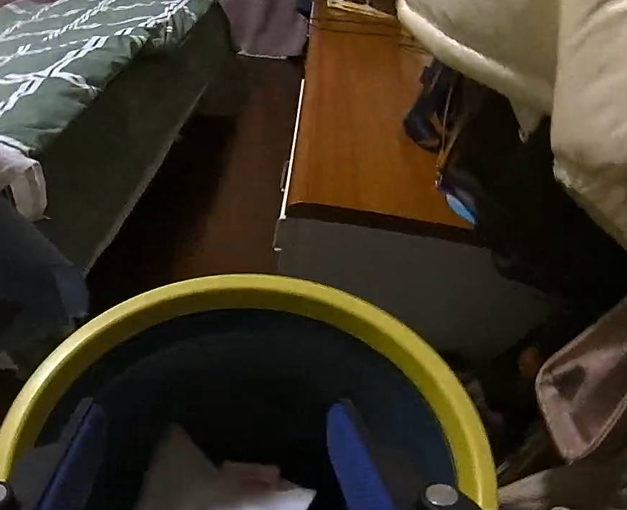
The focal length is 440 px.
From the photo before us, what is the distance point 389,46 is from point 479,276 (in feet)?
2.68

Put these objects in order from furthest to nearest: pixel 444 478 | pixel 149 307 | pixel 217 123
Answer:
pixel 217 123 > pixel 149 307 > pixel 444 478

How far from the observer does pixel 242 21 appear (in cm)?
242.9

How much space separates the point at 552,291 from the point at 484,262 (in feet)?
0.64

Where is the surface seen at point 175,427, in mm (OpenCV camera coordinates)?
(-89, 114, 264)

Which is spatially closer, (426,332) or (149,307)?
(149,307)

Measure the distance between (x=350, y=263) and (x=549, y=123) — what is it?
0.33 m

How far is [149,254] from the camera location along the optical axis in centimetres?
127.3

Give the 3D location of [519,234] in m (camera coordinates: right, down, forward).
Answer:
(0.173, -0.020, 0.337)

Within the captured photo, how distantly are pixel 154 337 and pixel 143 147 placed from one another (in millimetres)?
978

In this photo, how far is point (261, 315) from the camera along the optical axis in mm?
245

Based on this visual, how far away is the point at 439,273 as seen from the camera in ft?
1.81

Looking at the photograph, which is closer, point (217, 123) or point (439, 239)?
point (439, 239)

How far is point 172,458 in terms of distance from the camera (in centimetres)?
26.0

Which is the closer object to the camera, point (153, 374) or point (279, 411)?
point (153, 374)

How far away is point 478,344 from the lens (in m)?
0.63

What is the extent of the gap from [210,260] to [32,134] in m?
0.73

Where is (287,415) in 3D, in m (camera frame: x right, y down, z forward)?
(-0.015, 0.108, 0.285)

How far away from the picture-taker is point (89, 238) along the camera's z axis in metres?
0.84

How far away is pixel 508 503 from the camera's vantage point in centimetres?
31.7

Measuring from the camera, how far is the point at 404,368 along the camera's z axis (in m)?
0.22

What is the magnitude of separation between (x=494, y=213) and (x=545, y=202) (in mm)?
58

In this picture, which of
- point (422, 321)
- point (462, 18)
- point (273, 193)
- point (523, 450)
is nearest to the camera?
point (462, 18)
